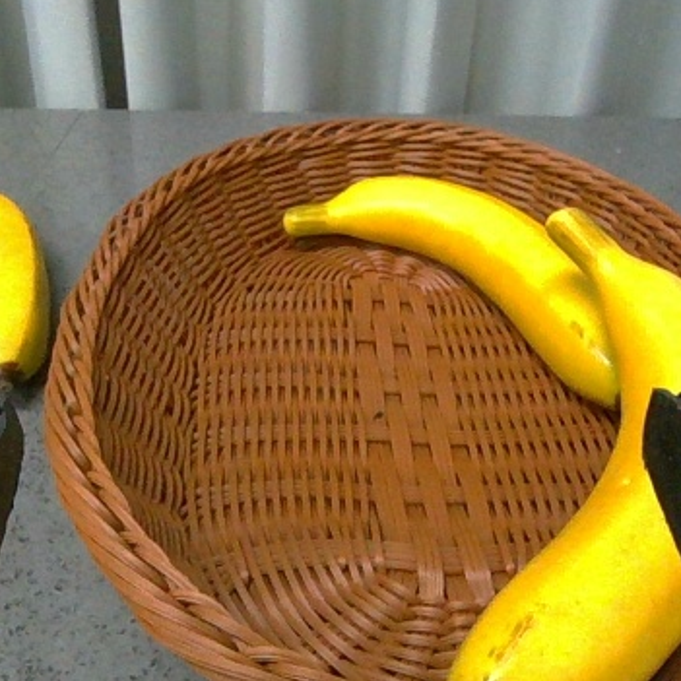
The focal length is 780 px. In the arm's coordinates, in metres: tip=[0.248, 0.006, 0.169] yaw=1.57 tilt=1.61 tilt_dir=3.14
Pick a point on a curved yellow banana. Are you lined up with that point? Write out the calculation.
Curved yellow banana: at (588, 619)
Where the gripper would land if lowered vertically: below the image
Offset right in the image ≈ 0.073 m
Offset up in the image ≈ 0.045 m
Image right, in the arm's axes = (cos(yaw), sin(yaw)) = (cos(1.57), sin(1.57)) = (0.001, 1.000)
Image up, in the arm's axes = (-sin(yaw), cos(yaw)) = (-1.000, 0.001)
Move = offset right × image right + offset up × image up = 0.073 × (0.001, 1.000) + 0.045 × (-1.000, 0.001) = (-0.045, 0.073) m
New position = tip + move = (0.248, 0.006) + (-0.045, 0.073) = (0.203, 0.079) m
Distance to move = √((-0.045)² + 0.073²) = 0.086 m
Lined up (within 0.02 m)? 0.086 ≥ 0.02, so no
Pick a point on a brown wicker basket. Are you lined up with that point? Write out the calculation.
Brown wicker basket: at (313, 449)
Where the gripper would land if lowered vertically: below the image
Offset right in the image ≈ 0.013 m
Offset up in the image ≈ 0.146 m
Image right, in the arm's axes = (cos(yaw), sin(yaw)) = (cos(1.57), sin(1.57)) = (0.001, 1.000)
Image up, in the arm's axes = (-sin(yaw), cos(yaw)) = (-1.000, 0.001)
Move = offset right × image right + offset up × image up = 0.013 × (0.001, 1.000) + 0.146 × (-1.000, 0.001) = (-0.146, 0.013) m
New position = tip + move = (0.248, 0.006) + (-0.146, 0.013) = (0.102, 0.019) m
Distance to move = √((-0.146)² + 0.013²) = 0.147 m
Lined up (within 0.02 m)? 0.147 ≥ 0.02, so no
